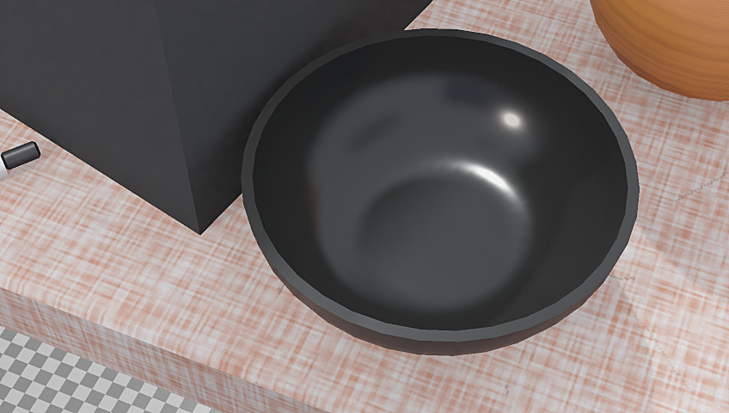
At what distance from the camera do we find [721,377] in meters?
0.308

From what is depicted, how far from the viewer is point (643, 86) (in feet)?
1.214

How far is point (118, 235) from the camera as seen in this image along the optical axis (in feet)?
1.103

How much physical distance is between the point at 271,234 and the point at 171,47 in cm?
5.8

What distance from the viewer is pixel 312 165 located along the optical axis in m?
0.335

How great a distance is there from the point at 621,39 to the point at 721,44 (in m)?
0.031

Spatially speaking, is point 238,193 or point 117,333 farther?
point 238,193

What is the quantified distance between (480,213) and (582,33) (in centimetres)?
8.5

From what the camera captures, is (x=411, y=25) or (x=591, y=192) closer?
(x=591, y=192)

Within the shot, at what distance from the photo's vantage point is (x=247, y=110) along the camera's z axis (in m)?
0.323

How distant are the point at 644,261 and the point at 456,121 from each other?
67mm

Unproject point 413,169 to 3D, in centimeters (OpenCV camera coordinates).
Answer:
(1.4, -1.1, 34.5)

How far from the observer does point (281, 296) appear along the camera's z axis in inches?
12.74

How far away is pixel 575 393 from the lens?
30.6 cm

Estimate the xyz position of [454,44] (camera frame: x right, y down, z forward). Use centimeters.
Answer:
(2.6, -4.7, 33.8)

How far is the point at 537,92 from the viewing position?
336mm

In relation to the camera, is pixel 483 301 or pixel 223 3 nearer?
pixel 223 3
